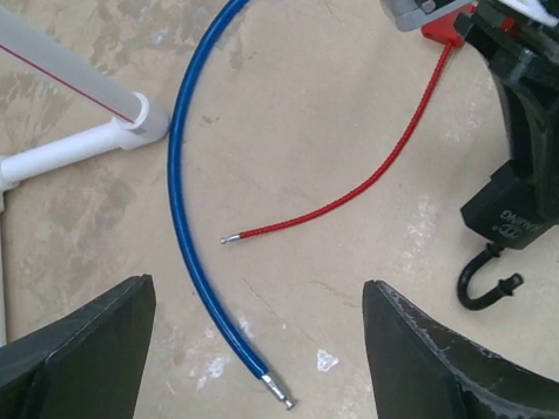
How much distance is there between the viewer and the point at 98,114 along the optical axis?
0.50 metres

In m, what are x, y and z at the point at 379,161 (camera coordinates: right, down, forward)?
(0.081, -0.039, 0.406)

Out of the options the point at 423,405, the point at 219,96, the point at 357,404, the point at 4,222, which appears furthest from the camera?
the point at 4,222

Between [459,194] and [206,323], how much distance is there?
0.23 meters

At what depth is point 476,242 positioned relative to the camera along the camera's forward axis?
14.71 inches

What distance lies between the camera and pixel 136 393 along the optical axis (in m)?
0.13

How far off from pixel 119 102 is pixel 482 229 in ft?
0.93

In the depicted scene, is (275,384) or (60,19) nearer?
(275,384)

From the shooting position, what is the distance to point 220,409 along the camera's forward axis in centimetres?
40.7

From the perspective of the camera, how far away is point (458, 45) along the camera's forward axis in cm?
40.0

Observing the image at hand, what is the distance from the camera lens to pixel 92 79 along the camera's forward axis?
14.40 inches

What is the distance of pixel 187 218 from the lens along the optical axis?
0.45m

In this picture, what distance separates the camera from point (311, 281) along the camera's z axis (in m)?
0.41

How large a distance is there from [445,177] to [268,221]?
0.15m

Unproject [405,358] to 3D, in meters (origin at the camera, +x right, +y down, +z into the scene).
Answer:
(0.024, 0.029, 0.098)

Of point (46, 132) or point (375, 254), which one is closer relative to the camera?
point (375, 254)

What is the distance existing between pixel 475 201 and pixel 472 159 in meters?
0.07

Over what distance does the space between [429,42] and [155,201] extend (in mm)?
274

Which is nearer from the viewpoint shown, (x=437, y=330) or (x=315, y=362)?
(x=437, y=330)

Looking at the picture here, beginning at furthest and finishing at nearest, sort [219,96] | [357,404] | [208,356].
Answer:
[219,96]
[208,356]
[357,404]

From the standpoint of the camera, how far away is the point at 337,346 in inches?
15.33

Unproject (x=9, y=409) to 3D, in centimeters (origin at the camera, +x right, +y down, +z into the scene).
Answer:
(-3.7, 2.7, 6.9)

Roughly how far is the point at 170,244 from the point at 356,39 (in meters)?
0.24
